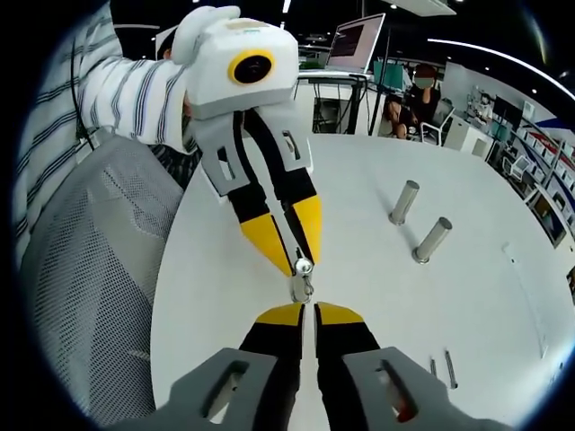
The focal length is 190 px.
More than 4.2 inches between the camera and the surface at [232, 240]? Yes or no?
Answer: yes
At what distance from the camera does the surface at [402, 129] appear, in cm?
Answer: 165.3 centimeters
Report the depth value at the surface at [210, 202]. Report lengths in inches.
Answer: 10.5 inches
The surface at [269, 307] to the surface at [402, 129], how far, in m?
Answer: 2.140 meters
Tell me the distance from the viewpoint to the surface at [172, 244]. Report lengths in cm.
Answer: 20.8 centimeters
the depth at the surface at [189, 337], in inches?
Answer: 5.2 inches
